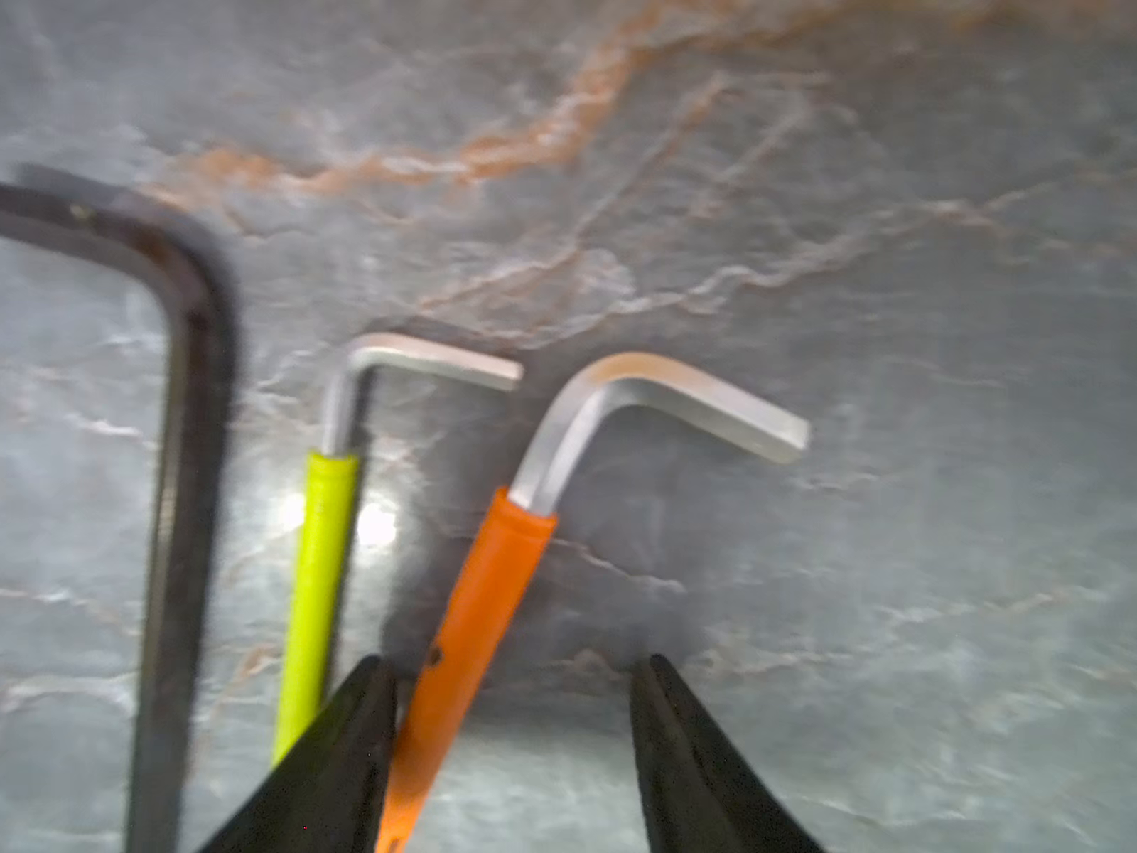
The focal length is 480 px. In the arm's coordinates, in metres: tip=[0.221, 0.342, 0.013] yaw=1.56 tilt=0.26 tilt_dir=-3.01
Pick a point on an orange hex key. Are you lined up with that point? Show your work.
Orange hex key: at (489, 591)
Spot straight below the gripper: (508, 684)
Error right in the picture ~ -0.002 m
Error up in the picture ~ 0.025 m
Picture right, in the arm's axes = (cos(yaw), sin(yaw)) = (cos(1.56), sin(1.56)) = (0.011, 1.000)
Picture up, in the arm's axes = (-sin(yaw), cos(yaw)) = (-1.000, 0.011)
Move = error right * picture right + error up * picture up = -0.002 * (0.011, 1.000) + 0.025 * (-1.000, 0.011) = (-0.025, -0.002) m
Target = tip + move = (0.221, 0.342) + (-0.025, -0.002) = (0.196, 0.340) m
Distance to move = sqrt((-0.025)**2 + (-0.002)**2) = 0.025 m
Lined up (within 0.02 m)? 0.025 >= 0.02, so no
